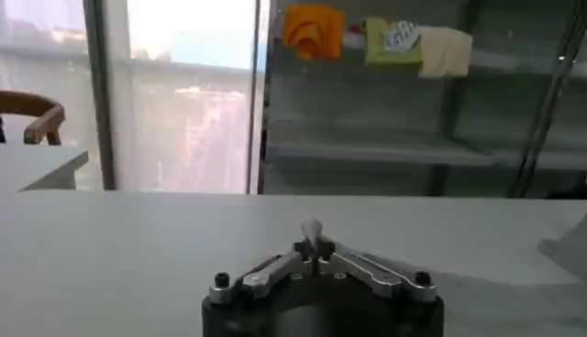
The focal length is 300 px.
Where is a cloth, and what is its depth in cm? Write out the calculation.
Position in the image: (313, 25)
Edges: (283, 32), (342, 32)
Span in pixels = 342 - 283 = 59 px
True span: about 17.9 cm
Distance = focal length * true span / span in pixels = 300 * 17.9 / 59 = 91.0 cm
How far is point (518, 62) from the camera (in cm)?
109.7
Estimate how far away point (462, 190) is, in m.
1.570
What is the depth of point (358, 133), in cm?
129.4
